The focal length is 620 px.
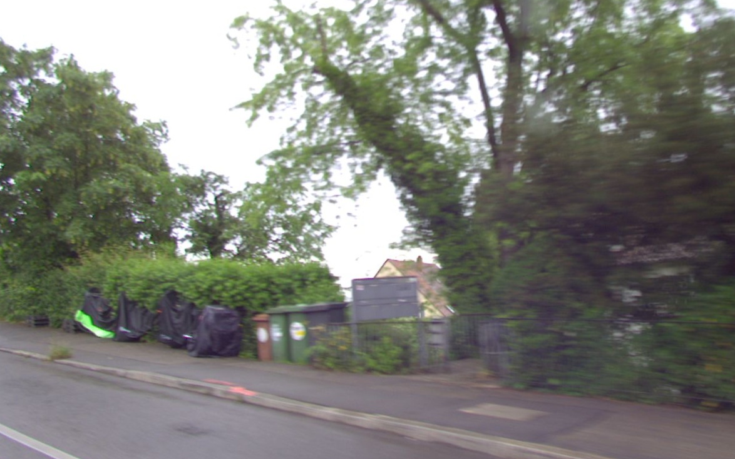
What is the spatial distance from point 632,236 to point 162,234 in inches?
679

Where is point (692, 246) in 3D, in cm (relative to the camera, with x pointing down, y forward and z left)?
(21, 801, -437)

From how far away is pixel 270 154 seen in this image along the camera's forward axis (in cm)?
1672

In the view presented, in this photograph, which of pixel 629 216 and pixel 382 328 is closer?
pixel 629 216

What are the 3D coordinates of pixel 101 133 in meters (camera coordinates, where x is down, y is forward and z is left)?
(-2.68, 19.21, 7.64)

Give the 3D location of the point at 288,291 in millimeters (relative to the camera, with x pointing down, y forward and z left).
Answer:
(1198, 12427, 1526)

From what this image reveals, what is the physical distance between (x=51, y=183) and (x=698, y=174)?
17919mm

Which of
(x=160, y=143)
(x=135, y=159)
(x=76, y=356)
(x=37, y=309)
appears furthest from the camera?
(x=160, y=143)

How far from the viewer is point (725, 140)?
5.41m

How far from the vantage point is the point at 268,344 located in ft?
38.2

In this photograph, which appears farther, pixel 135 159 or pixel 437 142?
pixel 135 159

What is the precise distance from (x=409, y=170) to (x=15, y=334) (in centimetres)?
1229

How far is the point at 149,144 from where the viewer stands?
72.7ft

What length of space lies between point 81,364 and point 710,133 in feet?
35.5

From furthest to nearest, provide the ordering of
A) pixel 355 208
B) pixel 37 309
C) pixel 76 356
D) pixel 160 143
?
pixel 160 143 → pixel 37 309 → pixel 355 208 → pixel 76 356

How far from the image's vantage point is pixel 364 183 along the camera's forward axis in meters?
13.3

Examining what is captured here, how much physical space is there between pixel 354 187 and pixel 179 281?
4.52 meters

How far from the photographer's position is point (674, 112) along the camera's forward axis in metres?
5.55

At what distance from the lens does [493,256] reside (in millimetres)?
13630

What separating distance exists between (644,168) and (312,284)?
722 cm

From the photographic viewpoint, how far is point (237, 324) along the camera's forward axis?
1193 centimetres

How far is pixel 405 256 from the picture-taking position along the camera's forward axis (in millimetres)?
13252

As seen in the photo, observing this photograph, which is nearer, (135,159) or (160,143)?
(135,159)
